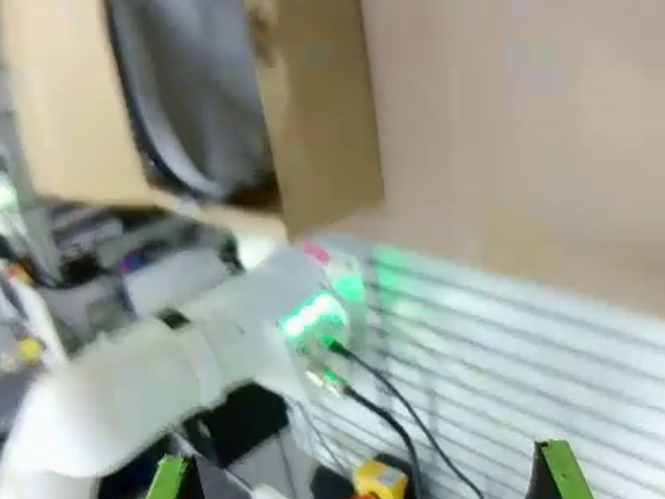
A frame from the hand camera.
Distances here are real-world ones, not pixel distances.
A straight line from the spot at x=311, y=225 to the spot at x=421, y=324 would be 31.3 cm long.
The estimated distance from the spot at x=630, y=379 to the spot at x=517, y=496 is 23.8 cm.
As the crow flies, the spot at x=99, y=295 to the spot at x=309, y=387 is 178.7 cm.
In camera coordinates, the spot at x=99, y=295 has a depth of 225.8 cm.
The camera sees the spot at x=309, y=387 at a depth of 71.9 cm.
Seen from the camera, the spot at x=421, y=324 lies at a depth of 63.8 cm.
Depth comparison of the spot at x=184, y=410 and the spot at x=311, y=225: the farther is the spot at x=184, y=410.
